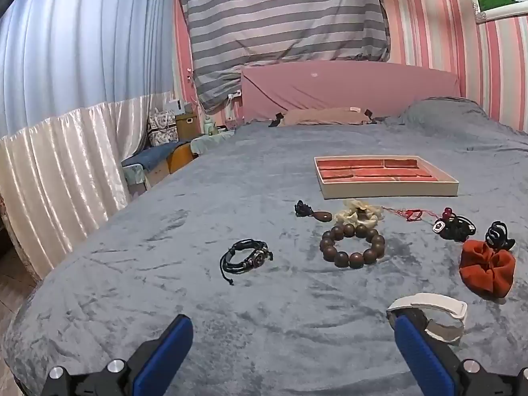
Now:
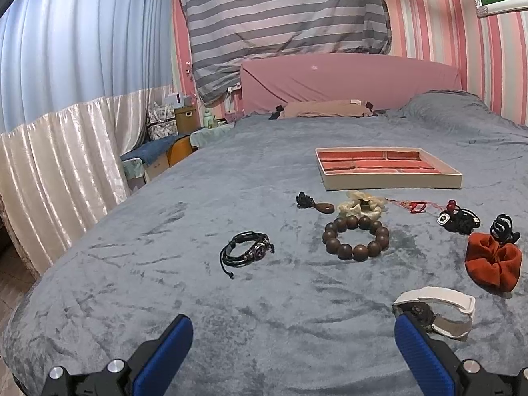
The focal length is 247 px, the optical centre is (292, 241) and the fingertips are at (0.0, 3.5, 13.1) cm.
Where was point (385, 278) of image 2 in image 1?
[380, 285]
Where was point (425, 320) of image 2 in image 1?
[418, 325]
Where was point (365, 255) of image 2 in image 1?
[361, 262]
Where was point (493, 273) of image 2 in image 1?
[487, 279]
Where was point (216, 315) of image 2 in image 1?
[216, 320]
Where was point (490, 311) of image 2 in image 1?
[483, 316]
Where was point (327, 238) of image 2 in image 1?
[324, 246]
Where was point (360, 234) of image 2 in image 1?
[357, 242]
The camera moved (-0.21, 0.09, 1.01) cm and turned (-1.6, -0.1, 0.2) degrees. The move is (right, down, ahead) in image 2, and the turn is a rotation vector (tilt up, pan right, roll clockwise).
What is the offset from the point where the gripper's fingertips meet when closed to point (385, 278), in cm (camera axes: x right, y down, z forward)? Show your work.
Same point in image 1: (380, 285)
Lens distortion: small
With the camera's turn undone = (380, 285) rotated by (1.6, 0.1, -0.2) degrees = (380, 278)
Shift in x = 380 − 385 = -5 px, too small to triangulate
Depth ≈ 27.0 cm
Right of the camera ≈ 10.7 cm
Down from the camera ≈ 4.3 cm
Offset = (right, down, depth) − fingertips = (10.7, 4.3, 27.0) − (0.0, 3.5, 13.1) = (10.7, 0.8, 13.9) cm
Is that point where the fingertips would close? no
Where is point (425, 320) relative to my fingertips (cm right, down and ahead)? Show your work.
Same point in image 1: (418, 325)
Lens distortion: too large to triangulate
Depth ≈ 20.5 cm
Right of the camera ≈ 12.8 cm
Down from the camera ≈ 7.6 cm
Offset = (right, down, depth) − fingertips = (12.8, 7.6, 20.5) − (0.0, 3.5, 13.1) = (12.8, 4.1, 7.4) cm
Is that point where the fingertips would close? no
